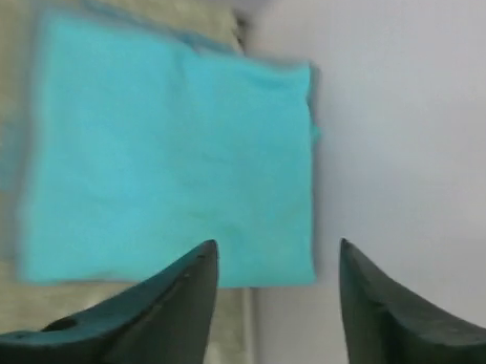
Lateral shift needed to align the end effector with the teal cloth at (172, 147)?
left 9.5 cm

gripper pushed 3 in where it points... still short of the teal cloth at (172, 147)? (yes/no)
yes

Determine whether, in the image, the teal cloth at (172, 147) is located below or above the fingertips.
above

